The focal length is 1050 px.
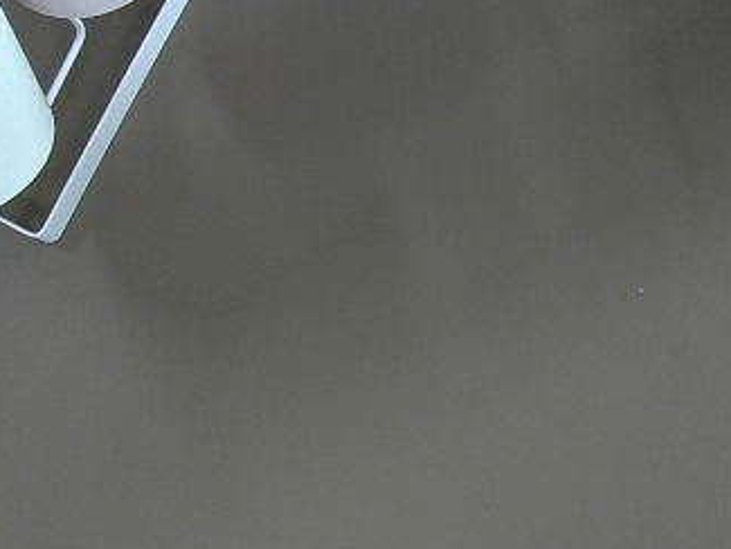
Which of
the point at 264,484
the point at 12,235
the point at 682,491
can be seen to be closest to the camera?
the point at 682,491

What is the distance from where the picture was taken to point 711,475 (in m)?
0.383

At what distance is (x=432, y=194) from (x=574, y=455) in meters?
0.116

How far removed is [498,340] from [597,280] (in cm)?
4.5

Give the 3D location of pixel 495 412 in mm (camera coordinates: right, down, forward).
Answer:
(50, 53, 399)

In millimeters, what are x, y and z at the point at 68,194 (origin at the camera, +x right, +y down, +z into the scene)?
(-119, -32, 431)

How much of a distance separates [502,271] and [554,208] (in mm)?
32

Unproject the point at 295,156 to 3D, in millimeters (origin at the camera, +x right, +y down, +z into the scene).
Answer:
(-28, -47, 425)

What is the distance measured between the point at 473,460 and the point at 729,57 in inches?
7.30

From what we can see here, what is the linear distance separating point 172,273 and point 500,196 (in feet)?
0.443

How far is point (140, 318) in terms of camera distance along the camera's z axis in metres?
0.426

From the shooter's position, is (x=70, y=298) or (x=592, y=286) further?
(x=70, y=298)

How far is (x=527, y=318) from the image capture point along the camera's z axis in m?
0.402

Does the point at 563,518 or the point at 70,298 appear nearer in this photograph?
the point at 563,518

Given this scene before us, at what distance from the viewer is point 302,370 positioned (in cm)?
41.3

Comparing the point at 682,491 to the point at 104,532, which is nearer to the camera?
the point at 682,491

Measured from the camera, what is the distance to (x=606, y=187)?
404 millimetres

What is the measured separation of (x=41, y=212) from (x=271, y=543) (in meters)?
0.163

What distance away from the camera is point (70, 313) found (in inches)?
16.95

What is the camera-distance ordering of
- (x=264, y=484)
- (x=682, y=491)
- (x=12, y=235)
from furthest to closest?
(x=12, y=235) → (x=264, y=484) → (x=682, y=491)

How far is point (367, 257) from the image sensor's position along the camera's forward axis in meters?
0.415

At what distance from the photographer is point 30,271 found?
43.6 cm

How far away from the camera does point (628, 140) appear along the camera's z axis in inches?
15.97
